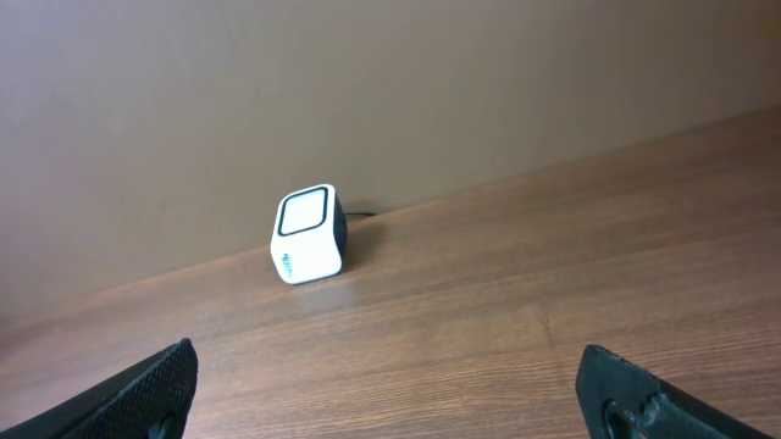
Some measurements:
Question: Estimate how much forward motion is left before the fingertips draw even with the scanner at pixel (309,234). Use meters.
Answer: 0.377 m

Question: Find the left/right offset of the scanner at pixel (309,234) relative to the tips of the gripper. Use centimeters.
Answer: 10.1 cm left

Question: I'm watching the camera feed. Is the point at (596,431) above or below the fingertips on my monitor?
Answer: below

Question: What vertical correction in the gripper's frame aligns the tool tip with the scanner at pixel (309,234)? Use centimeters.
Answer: 15.7 cm down

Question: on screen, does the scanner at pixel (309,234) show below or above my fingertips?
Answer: above

